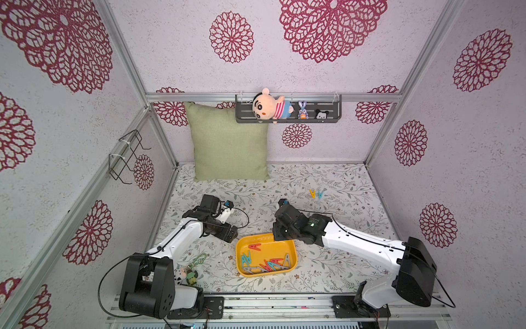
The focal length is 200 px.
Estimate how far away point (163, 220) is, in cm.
101.2
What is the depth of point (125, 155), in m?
0.796
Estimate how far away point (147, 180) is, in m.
1.002
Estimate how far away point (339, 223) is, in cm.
54.5
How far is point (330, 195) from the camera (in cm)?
109.2
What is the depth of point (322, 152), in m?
1.245
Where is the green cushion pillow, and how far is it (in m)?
(243, 145), 1.001 m
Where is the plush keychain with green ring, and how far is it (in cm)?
(191, 274), 82.0 cm
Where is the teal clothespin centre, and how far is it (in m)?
(271, 265), 0.845 m
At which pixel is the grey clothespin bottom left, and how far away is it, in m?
(247, 269), 0.836 m
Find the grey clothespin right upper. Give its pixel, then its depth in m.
(287, 255), 0.871 m
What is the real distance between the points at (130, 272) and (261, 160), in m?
0.749
